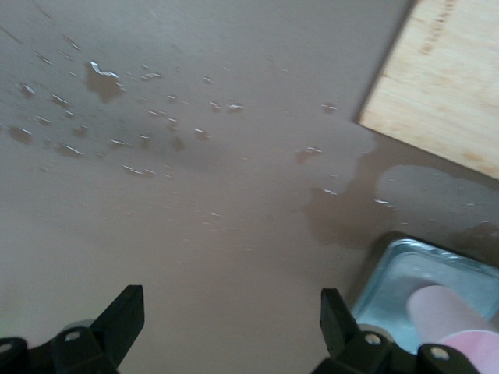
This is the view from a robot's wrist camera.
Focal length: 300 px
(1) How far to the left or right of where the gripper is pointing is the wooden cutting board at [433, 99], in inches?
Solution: 7.9 in right
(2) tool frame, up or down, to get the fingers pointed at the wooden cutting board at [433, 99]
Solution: up
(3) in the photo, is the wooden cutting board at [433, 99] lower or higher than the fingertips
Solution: higher
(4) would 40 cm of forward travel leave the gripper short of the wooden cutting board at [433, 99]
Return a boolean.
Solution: false
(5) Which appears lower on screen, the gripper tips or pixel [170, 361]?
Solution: pixel [170, 361]
